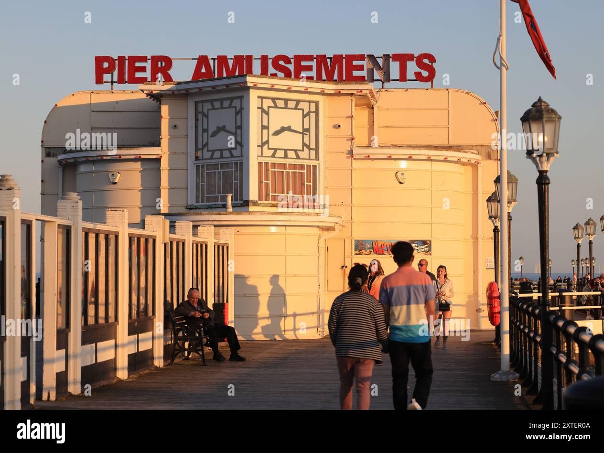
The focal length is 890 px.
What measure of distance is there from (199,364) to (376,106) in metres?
14.1

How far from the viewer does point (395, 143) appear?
97.7ft

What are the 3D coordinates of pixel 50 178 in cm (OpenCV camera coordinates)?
(-829, -157, 2936)

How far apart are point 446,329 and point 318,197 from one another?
6.22 meters

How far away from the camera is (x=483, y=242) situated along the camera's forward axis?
29.3 m

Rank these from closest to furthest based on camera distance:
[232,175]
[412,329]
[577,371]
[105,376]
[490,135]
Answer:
1. [577,371]
2. [412,329]
3. [105,376]
4. [232,175]
5. [490,135]

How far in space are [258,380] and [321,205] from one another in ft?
38.0

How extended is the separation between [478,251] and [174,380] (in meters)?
16.4

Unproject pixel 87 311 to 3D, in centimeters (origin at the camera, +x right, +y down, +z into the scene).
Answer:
(-325, 129, 1351)

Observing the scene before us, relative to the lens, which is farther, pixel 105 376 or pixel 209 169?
pixel 209 169

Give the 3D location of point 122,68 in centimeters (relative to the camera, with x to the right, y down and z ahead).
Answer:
(-621, -547, 3084)

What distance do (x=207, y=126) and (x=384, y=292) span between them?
54.1 ft

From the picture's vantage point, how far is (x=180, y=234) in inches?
751

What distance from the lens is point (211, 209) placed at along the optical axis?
998 inches

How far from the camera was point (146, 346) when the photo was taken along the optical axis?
16427 mm

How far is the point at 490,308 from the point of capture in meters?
20.4

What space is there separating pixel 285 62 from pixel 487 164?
7644 mm

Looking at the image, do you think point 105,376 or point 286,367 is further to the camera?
point 286,367

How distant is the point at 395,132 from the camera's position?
29.8m

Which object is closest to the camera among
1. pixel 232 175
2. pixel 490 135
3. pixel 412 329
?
pixel 412 329

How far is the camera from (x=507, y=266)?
15.6 m

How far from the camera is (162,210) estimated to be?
26.4 meters

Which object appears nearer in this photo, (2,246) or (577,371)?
(577,371)
